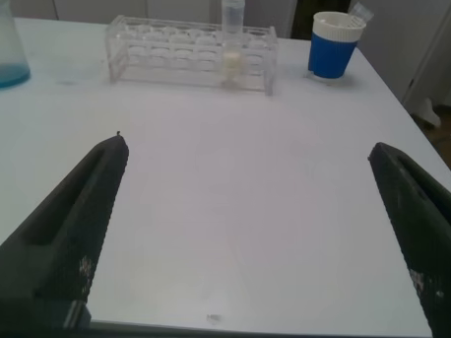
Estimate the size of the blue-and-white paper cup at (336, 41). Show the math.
Actual span ≈ 10.1 cm
Opposite edges: (333, 78), (340, 12)
Span in pixels = √((340 - 333)² + (78 - 12)²) = 66 px
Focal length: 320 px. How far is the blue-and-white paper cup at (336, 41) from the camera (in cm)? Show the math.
Distance from the camera = focal length · actual span / span in pixels = 320 · 10.1 / 66 = 49.0 cm
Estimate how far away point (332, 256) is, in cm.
26.9
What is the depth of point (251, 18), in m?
1.24
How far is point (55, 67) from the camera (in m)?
0.50
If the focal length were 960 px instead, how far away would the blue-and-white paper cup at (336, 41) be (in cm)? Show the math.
Distance from the camera = focal length · actual span / span in pixels = 960 · 10.1 / 66 = 146.9 cm
